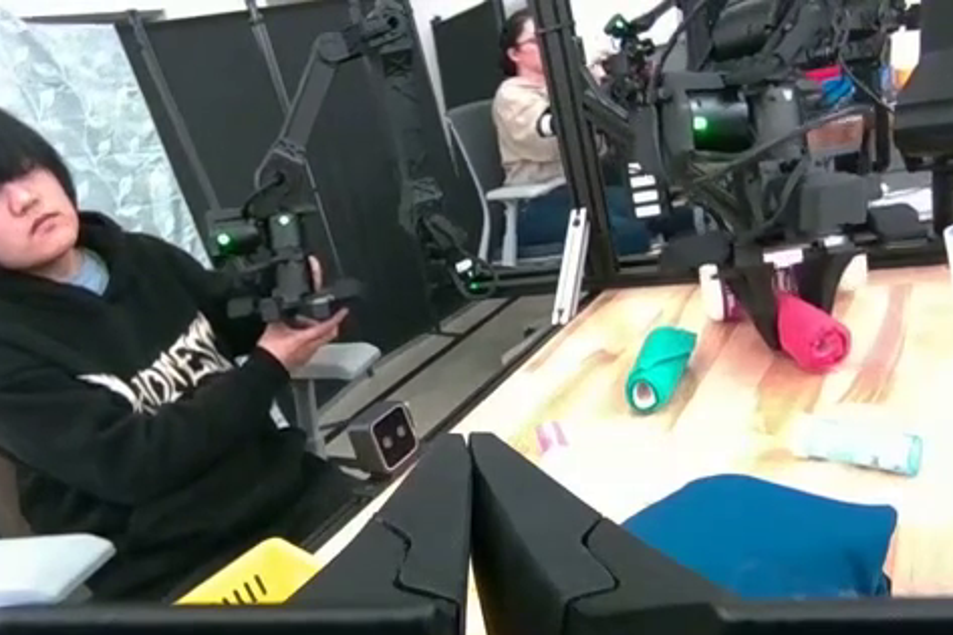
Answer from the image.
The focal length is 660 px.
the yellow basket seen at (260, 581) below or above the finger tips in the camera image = Below.
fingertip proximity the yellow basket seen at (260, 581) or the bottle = The yellow basket.
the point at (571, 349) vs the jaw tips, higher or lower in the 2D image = Higher.
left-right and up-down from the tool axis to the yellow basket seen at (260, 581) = Left 9.8 cm, down 19.1 cm.
